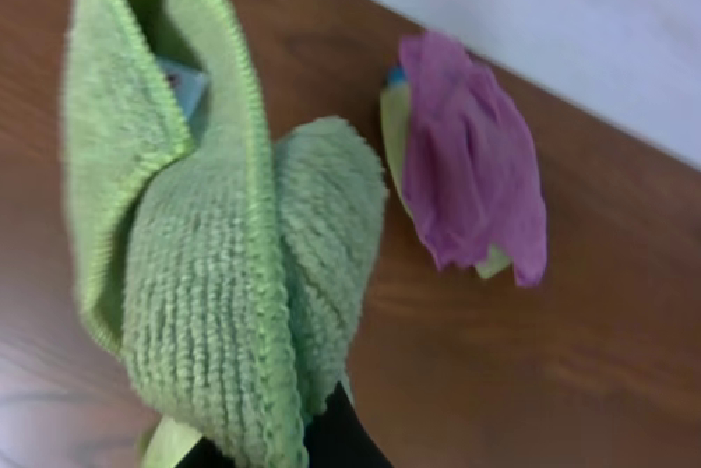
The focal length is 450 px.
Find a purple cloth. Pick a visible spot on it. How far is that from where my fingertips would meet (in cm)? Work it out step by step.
Where the fingertips would meet: pixel (285, 381), depth ≈ 9.5 cm
Purple cloth: pixel (472, 187), depth ≈ 43.6 cm
Forward = object depth - fingertip depth = 43.6 - 9.5 = 34.1 cm
Right of the fingertips ≈ 18.0 cm
Down from the fingertips ≈ -6.0 cm
Distance = √(forward² + right² + down²) = √(34.1² + 18.0² + (-6.0)²) = 39.0 cm
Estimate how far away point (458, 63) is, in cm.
50.7
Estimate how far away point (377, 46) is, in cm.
55.3
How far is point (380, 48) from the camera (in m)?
0.554
